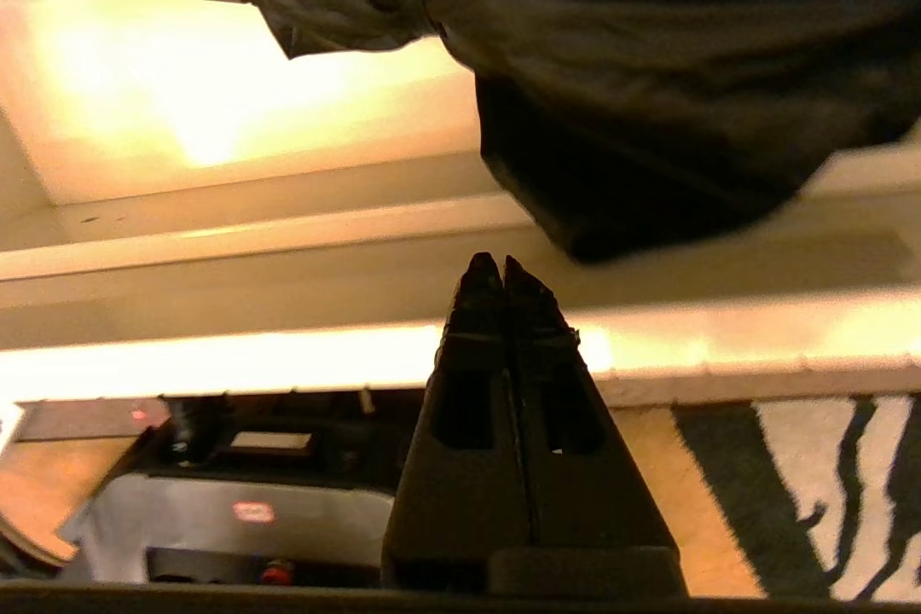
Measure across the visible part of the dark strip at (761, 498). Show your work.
Physical size ≈ 7.7 cm
Opposite edges: (724, 514), (786, 488)
Size in pixels = √((786 − 724)² + (514 − 488)²) = 67 px
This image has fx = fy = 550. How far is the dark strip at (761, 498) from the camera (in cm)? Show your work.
Depth = focal length × physical size ÷ size in pixels = 550 × 7.7 ÷ 67 = 63.2 cm
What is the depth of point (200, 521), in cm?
44.7
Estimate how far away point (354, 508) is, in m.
0.406
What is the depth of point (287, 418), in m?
0.493
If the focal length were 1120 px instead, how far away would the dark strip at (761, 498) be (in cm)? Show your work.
Depth = focal length × physical size ÷ size in pixels = 1120 × 7.7 ÷ 67 = 128.7 cm
